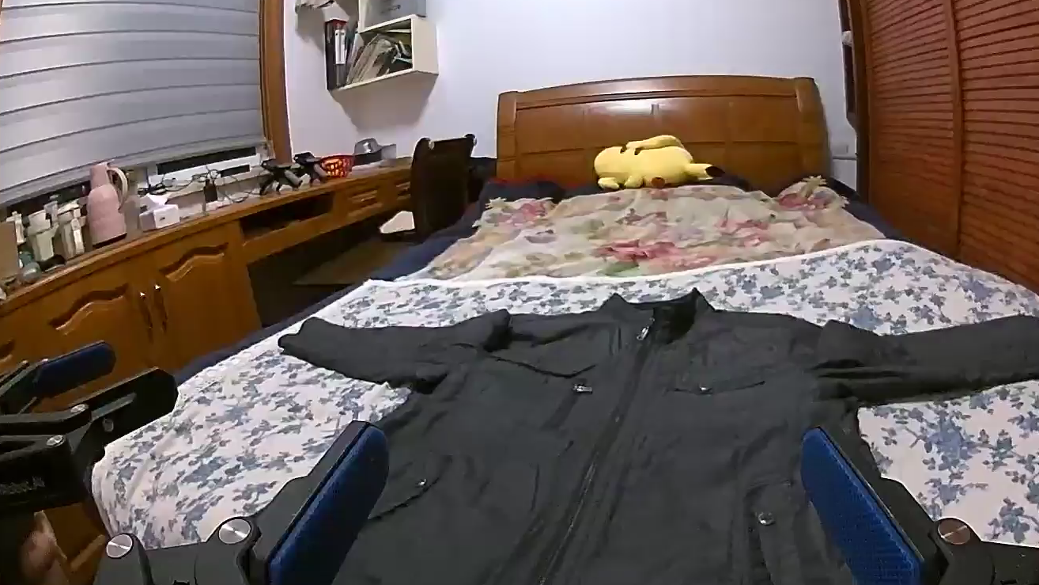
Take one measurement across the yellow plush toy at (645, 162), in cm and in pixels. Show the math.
True size: about 38.0 cm
Edge pixels: (595, 169), (691, 157)
Size in the image = sqrt((691 - 595)^2 + (169 - 157)^2) = 97 px
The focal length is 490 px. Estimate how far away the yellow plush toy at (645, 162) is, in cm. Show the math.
Distance from the camera = focal length * true size / size in the image = 490 * 38.0 / 97 = 192.0 cm
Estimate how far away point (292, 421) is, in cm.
45.2
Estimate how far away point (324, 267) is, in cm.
157.2
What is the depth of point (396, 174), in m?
1.998
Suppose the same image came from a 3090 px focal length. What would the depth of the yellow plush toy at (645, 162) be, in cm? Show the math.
Distance from the camera = focal length * true size / size in the image = 3090 * 38.0 / 97 = 1210.5 cm
